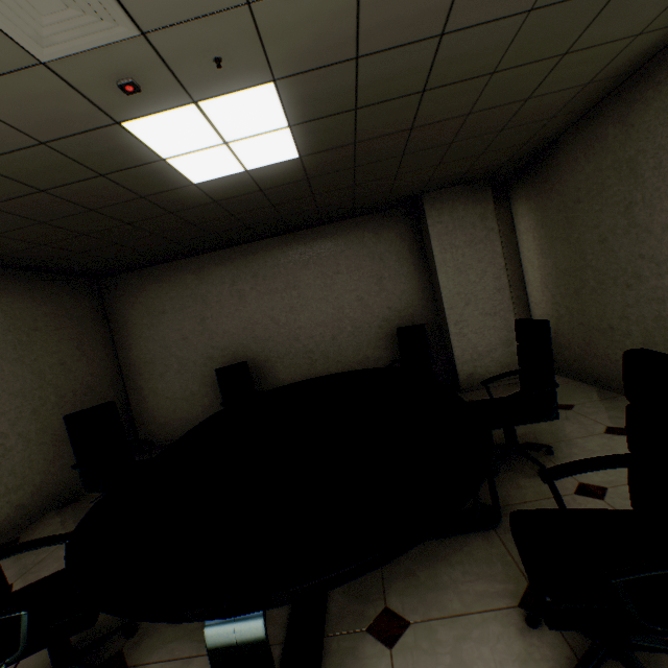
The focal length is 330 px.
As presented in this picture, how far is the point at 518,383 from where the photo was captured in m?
4.89

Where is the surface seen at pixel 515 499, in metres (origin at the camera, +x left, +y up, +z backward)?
(-1.30, -1.18, -2.39)

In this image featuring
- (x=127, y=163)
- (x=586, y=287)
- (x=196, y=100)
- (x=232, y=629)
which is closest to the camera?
(x=232, y=629)

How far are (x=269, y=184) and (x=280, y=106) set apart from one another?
120 centimetres

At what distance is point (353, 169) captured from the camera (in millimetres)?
3496

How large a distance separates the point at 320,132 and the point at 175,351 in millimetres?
4383

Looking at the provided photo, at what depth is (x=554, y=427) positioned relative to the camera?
3324 millimetres

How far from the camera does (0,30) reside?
1375 mm

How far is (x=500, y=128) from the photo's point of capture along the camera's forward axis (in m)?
3.30

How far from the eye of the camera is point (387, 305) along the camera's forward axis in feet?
17.7

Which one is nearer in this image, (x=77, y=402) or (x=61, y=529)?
(x=61, y=529)

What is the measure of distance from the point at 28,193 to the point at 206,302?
119 inches

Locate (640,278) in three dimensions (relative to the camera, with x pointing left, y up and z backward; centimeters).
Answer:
(-292, 53, -318)

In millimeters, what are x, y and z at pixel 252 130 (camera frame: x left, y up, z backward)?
(598, 1482, -2438)

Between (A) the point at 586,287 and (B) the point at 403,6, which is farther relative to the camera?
(A) the point at 586,287

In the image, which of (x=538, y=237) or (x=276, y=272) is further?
(x=276, y=272)

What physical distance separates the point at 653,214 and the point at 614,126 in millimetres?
927

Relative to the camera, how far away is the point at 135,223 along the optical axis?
365 cm

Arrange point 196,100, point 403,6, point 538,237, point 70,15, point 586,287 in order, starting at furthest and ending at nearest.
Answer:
1. point 538,237
2. point 586,287
3. point 196,100
4. point 403,6
5. point 70,15

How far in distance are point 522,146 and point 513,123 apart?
0.80m

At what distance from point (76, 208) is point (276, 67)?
2.32 meters

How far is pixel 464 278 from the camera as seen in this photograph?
4926mm

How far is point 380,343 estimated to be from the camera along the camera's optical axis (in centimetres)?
546
